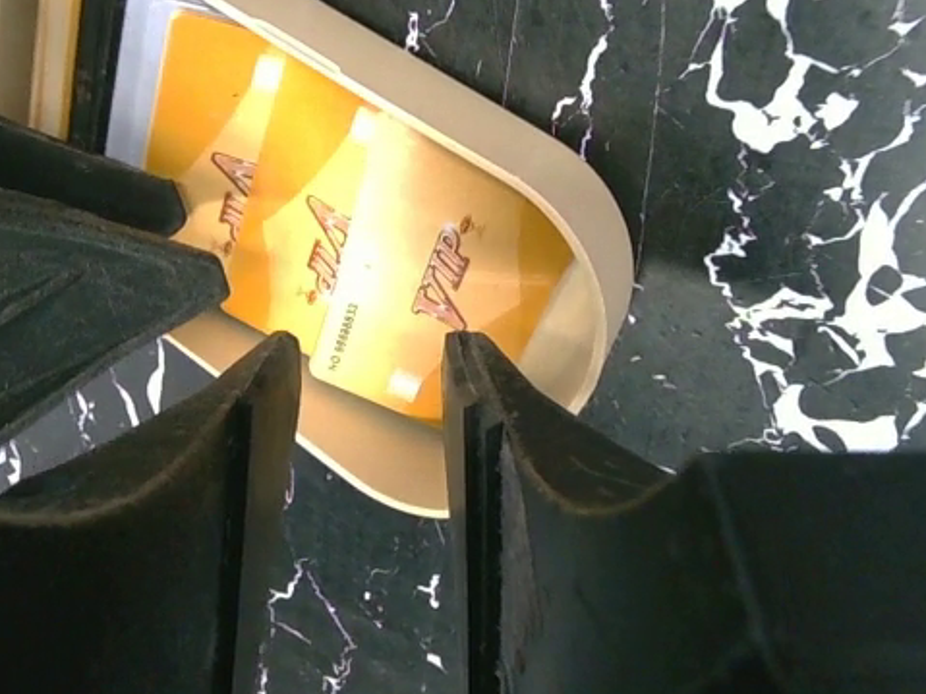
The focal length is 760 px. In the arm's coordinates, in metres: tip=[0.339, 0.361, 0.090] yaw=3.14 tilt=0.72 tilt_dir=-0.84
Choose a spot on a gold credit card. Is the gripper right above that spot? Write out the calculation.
Gold credit card: pixel (451, 252)
Where the gripper would land: (481, 258)
Offset right in the image ≈ -0.008 m
Offset up in the image ≈ 0.001 m
Image right, in the arm's axes = (cos(yaw), sin(yaw)) = (cos(3.14), sin(3.14)) = (-1.000, 0.002)
Image up, in the arm's axes = (-sin(yaw), cos(yaw)) = (-0.002, -1.000)
Move = offset right * image right + offset up * image up = -0.008 * (-1.000, 0.002) + 0.001 * (-0.002, -1.000) = (0.008, -0.001) m
New position = tip + move = (0.339, 0.361) + (0.008, -0.001) = (0.347, 0.360) m
Length of the move = sqrt(0.008^2 + (-0.001)^2) = 0.008 m
Lined up (within 0.02 m)? 0.008 < 0.02, so yes
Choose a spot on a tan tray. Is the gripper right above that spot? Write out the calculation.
Tan tray: pixel (385, 453)
Where the gripper would land: (481, 258)
Offset right in the image ≈ -0.022 m
Offset up in the image ≈ -0.058 m
Image right, in the arm's axes = (cos(yaw), sin(yaw)) = (cos(3.14), sin(3.14)) = (-1.000, 0.002)
Image up, in the arm's axes = (-sin(yaw), cos(yaw)) = (-0.002, -1.000)
Move = offset right * image right + offset up * image up = -0.022 * (-1.000, 0.002) + (-0.058) * (-0.002, -1.000) = (0.022, 0.058) m
New position = tip + move = (0.339, 0.361) + (0.022, 0.058) = (0.361, 0.419) m
Length of the move = sqrt(0.022^2 + 0.058^2) = 0.062 m
Lined up (within 0.02 m)? 0.062 >= 0.02, so no
